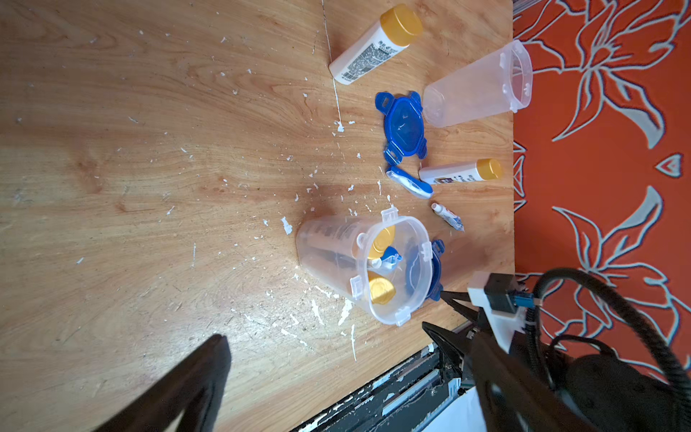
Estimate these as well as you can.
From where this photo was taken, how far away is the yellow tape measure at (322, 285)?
not in this picture
